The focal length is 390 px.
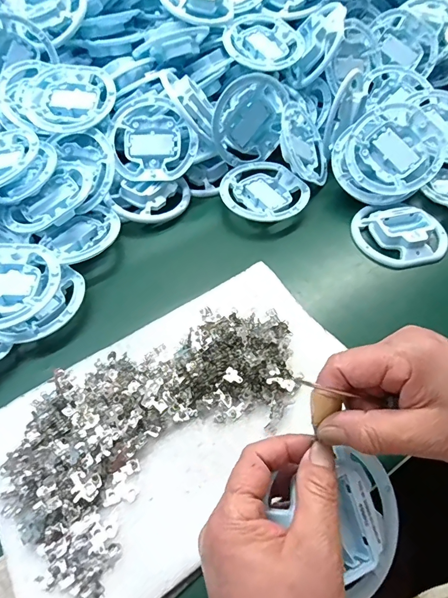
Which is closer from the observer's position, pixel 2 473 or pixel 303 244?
pixel 2 473

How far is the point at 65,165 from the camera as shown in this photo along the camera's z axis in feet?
1.517

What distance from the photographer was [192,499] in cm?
29.0

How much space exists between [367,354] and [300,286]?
20.0 cm

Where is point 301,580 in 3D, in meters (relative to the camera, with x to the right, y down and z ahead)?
(0.036, 0.131, 0.182)

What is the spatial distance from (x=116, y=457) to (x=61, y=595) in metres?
0.087

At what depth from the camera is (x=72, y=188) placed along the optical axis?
0.442 meters

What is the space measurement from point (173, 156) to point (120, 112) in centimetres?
8.1

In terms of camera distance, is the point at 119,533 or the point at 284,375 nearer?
the point at 119,533

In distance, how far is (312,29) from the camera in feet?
1.722

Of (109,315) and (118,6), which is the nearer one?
(109,315)

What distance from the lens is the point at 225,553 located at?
0.199 meters

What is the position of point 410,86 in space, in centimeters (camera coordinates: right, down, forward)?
(26.4, -30.0, 56.6)

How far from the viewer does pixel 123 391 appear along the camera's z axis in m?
0.323

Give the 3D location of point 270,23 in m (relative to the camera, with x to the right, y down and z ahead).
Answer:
(0.065, -0.384, 0.557)

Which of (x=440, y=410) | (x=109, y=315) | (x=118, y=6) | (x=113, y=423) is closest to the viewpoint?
(x=440, y=410)

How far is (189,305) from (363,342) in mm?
172

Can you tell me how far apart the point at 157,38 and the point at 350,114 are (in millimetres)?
269

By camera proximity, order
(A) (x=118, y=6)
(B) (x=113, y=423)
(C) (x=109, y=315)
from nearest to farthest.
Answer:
(B) (x=113, y=423)
(C) (x=109, y=315)
(A) (x=118, y=6)

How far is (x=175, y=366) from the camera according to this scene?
34.4cm

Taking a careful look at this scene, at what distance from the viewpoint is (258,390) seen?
330 mm

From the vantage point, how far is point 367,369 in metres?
0.223

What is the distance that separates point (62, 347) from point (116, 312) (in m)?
0.065
